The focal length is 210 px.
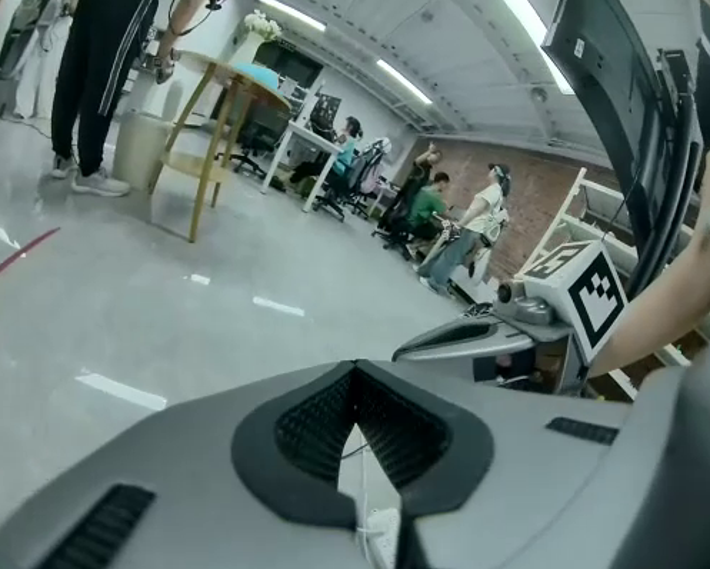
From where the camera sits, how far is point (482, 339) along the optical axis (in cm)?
15.0

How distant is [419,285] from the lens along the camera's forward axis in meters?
2.28

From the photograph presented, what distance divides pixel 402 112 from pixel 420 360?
5.73 metres

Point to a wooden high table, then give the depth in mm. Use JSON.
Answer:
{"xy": [219, 133], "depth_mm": 660}

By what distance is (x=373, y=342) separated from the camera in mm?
998

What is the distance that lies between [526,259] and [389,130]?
407.5cm

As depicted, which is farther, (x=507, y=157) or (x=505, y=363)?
(x=507, y=157)

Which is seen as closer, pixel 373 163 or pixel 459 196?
pixel 373 163

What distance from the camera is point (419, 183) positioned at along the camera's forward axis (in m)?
2.56

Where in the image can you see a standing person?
[103,26]

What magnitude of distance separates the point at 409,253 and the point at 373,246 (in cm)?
68.0

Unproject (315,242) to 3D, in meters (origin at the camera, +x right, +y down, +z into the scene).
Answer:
(-0.311, -0.326, 1.629)

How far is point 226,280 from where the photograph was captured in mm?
767

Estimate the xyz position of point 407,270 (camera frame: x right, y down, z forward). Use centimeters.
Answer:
(62.5, -15.5, 250.9)

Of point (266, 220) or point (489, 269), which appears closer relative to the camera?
point (266, 220)

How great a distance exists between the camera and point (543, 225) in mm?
2206

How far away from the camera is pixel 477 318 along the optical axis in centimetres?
20.3

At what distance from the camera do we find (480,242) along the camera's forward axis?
7.096ft

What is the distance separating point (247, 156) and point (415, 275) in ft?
8.40
